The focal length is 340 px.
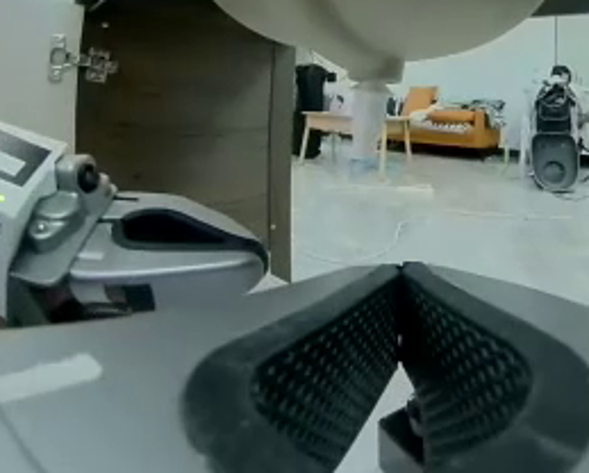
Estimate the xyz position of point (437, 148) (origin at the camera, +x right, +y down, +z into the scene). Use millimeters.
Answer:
(1559, -908, 3527)

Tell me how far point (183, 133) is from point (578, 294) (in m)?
1.138

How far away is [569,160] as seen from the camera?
1814mm

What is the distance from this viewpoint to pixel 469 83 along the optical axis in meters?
3.418

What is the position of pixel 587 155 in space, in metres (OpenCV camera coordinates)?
(2.759, -0.566, 2.491)

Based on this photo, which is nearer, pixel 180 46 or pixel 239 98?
pixel 180 46

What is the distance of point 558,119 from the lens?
1817 mm

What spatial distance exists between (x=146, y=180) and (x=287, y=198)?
351 millimetres

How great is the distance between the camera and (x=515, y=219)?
59.83 inches

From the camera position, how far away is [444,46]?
321 mm

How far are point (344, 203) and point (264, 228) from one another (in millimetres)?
1157

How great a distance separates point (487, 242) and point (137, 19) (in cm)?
140.6

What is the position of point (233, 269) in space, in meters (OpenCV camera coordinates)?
(-0.034, 0.019, 0.210)

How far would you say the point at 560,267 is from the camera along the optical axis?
103.1 cm

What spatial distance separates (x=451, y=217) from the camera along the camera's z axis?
5.445 feet

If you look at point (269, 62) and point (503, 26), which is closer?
point (503, 26)

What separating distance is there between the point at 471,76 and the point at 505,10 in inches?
155.83

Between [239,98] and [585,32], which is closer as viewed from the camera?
[239,98]

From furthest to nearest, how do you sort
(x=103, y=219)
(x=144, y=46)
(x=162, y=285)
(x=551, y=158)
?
(x=551, y=158) > (x=144, y=46) > (x=103, y=219) > (x=162, y=285)

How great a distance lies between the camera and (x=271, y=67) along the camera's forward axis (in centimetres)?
72.7

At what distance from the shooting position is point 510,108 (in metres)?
3.171

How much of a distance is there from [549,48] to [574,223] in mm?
2682

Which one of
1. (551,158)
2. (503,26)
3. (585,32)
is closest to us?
(503,26)
